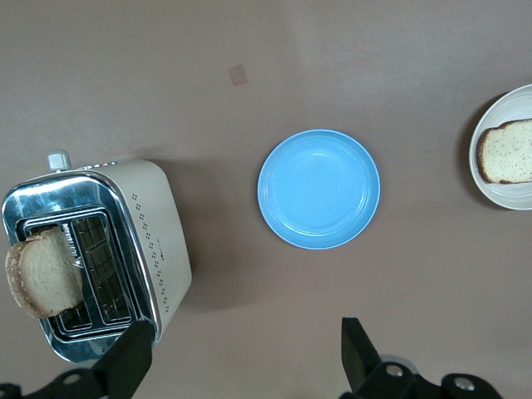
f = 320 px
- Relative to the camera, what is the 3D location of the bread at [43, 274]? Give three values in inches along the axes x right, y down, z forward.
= (-10.3, 3.3, 14.6)
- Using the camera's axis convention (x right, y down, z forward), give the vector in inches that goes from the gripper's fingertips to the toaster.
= (-6.7, -2.1, 8.3)
